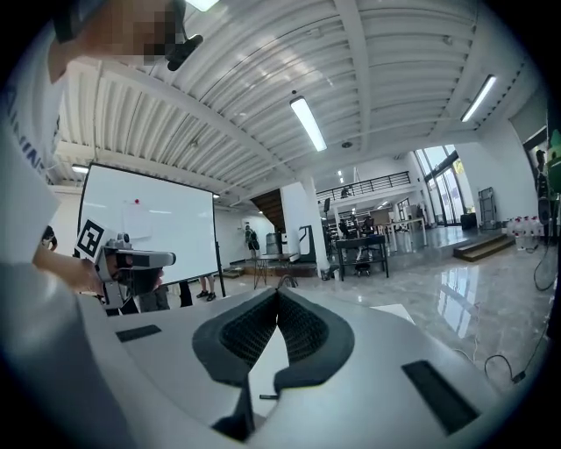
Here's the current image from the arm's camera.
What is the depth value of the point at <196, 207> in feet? It's 4.1ft away.
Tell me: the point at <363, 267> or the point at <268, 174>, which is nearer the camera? The point at <363, 267> is nearer.
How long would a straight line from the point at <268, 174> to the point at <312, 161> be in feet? The distance is about 4.1ft.
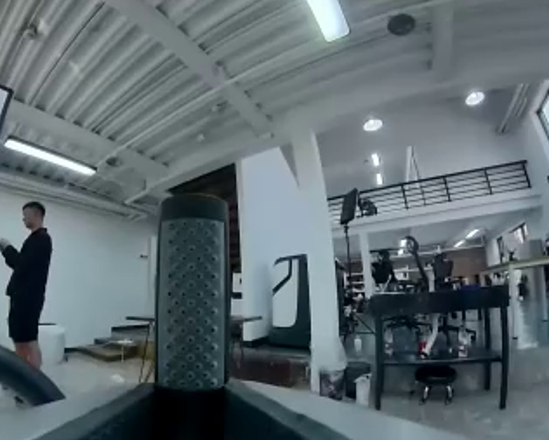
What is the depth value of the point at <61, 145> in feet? It's 8.7ft away.
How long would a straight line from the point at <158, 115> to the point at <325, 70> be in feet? The distance is about 5.9ft.
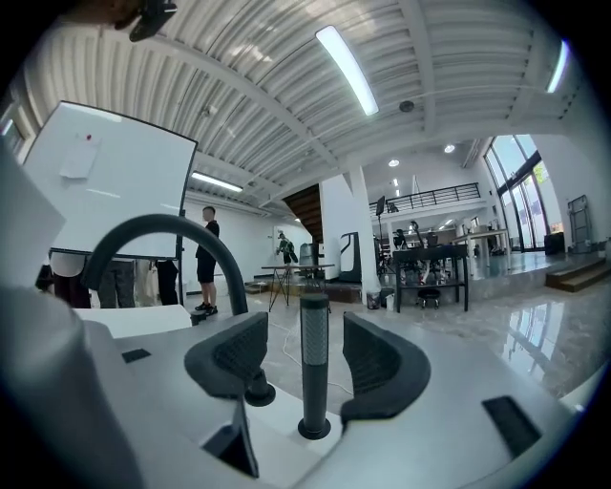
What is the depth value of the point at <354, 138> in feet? It's 7.3ft away.
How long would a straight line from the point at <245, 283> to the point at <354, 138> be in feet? The distance is about 15.7ft.
